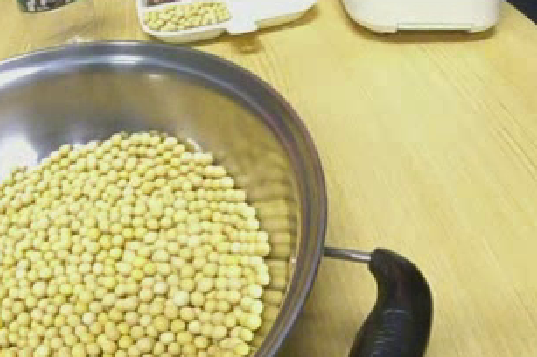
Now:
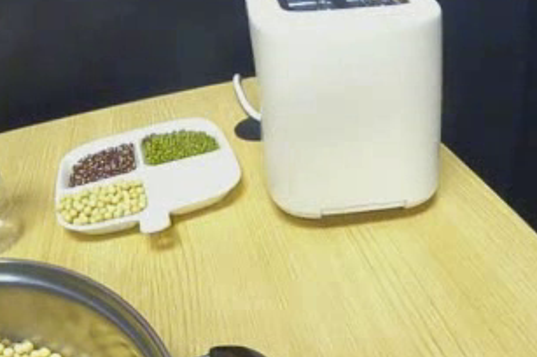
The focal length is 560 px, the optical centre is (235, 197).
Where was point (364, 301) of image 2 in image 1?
[440, 100]
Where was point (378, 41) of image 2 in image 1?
out of view
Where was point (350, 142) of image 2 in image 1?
out of view
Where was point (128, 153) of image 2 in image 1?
out of view
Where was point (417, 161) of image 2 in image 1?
out of view
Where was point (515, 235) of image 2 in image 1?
out of view
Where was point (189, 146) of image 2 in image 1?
out of view
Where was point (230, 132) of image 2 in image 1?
out of view
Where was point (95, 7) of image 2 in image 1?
out of view
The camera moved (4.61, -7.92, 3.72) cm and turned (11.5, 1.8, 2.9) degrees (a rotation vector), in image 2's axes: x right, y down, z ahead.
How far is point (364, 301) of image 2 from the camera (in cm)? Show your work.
Match in image 1: (440, 100)
Lens distortion: too large to triangulate
Estimated depth ≈ 32.7 cm
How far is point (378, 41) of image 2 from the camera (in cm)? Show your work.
Match in image 1: out of view, so can't triangulate
Estimated depth ≈ 31.9 cm
